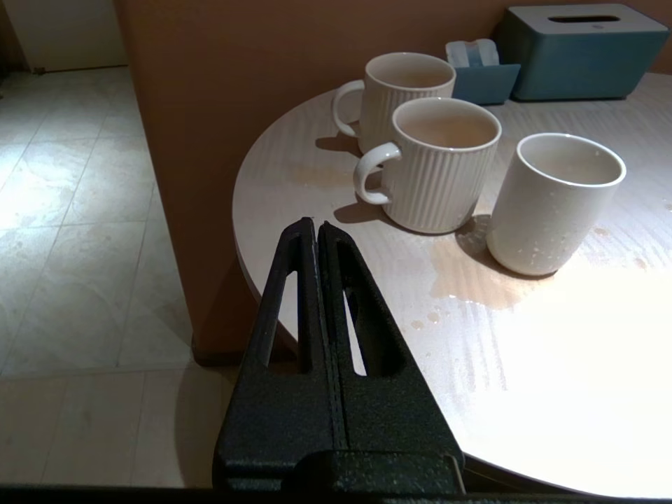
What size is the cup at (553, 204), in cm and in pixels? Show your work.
Physical size ≈ 12.0 cm
Edges: (526, 274), (580, 137)
Size in pixels = √((580 − 526)² + (274 − 137)²) = 147 px
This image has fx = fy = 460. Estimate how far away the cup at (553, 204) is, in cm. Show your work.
Distance = focal length × physical size ÷ size in pixels = 460 × 12.0 ÷ 147 = 37.6 cm
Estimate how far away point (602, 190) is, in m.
0.324
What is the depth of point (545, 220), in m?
0.352
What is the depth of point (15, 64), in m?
2.642
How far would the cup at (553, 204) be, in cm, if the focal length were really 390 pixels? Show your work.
Distance = focal length × physical size ÷ size in pixels = 390 × 12.0 ÷ 147 = 31.8 cm
